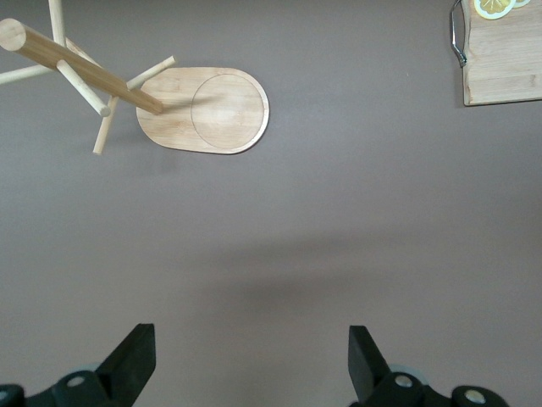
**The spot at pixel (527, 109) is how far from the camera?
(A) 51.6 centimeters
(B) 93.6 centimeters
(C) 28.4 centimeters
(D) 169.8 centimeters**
A

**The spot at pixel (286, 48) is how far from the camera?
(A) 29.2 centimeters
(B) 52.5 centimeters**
B

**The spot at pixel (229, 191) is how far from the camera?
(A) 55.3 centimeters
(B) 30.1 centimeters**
A

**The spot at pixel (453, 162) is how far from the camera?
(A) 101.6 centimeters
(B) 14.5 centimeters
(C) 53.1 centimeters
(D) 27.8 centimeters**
C

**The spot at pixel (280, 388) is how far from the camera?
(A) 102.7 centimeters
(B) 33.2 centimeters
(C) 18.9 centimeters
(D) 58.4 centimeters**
D

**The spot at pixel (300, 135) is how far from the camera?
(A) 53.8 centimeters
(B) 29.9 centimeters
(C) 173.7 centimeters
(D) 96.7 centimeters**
A

